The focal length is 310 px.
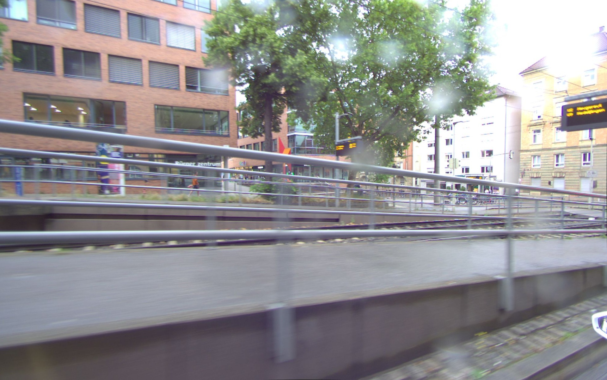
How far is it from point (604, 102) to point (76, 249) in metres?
11.2

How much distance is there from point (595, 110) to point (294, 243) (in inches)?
282

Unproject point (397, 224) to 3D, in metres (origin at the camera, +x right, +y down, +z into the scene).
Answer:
(3.81, 1.30, 12.93)

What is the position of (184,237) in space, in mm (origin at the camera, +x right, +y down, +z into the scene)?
(-3473, 1236, 8937)

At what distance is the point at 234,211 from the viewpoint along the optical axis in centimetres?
1083

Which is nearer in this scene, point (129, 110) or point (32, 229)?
point (32, 229)

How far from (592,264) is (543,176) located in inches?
2172

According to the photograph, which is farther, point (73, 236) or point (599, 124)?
point (73, 236)

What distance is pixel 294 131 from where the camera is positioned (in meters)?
45.3

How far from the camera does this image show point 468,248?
15.5 ft

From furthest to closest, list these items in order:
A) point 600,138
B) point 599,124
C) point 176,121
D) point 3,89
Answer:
point 600,138 > point 176,121 > point 3,89 > point 599,124

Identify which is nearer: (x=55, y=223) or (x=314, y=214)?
(x=55, y=223)

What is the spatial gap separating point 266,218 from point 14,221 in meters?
7.09

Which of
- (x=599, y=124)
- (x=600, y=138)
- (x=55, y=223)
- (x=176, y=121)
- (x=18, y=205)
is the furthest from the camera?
(x=600, y=138)

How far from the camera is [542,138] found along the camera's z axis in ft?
158

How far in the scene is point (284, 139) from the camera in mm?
47334

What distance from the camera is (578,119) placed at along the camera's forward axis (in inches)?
260

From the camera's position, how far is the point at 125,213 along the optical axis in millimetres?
9376

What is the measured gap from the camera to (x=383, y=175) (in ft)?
171

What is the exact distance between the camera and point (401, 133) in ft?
83.7

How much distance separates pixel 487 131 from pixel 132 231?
200ft

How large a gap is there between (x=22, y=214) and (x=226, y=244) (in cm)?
563

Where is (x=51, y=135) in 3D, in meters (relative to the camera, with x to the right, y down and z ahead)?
(-17.79, -3.80, 21.75)
